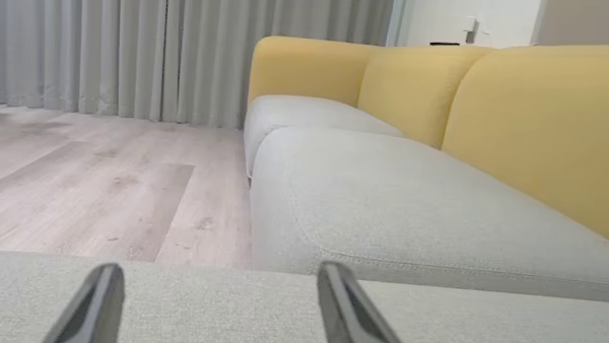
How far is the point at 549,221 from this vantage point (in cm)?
89.2

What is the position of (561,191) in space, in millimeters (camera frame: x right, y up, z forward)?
(515, -45, 1101)

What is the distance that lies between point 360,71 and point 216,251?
1.692 meters

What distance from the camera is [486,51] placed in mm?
1753

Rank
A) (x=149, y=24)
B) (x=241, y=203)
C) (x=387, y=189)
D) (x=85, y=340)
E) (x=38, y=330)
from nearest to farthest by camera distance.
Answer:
(x=85, y=340) → (x=38, y=330) → (x=387, y=189) → (x=241, y=203) → (x=149, y=24)

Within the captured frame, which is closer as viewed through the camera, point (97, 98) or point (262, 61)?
point (262, 61)

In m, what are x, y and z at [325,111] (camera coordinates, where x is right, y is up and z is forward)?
(0.077, 0.245, 2.149)

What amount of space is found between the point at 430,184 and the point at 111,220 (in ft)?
3.331

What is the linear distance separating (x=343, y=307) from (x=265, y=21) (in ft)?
11.960

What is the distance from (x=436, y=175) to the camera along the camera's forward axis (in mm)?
1096

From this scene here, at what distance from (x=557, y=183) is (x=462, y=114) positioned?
0.554 m

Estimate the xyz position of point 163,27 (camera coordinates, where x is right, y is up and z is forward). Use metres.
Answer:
(-0.979, 1.000, 3.483)

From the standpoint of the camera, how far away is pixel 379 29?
369.2cm

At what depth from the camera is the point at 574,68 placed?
119.1 centimetres

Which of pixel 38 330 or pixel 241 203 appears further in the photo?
pixel 241 203

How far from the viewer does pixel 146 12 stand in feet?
11.316

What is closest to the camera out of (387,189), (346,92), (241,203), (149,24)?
(387,189)

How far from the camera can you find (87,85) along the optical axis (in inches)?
136.97

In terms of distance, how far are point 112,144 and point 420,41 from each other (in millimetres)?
1802

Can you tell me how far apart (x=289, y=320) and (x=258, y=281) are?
86 mm

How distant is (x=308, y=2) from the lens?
358.6cm

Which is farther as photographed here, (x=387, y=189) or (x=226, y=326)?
(x=387, y=189)

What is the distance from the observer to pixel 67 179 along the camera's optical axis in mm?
1884
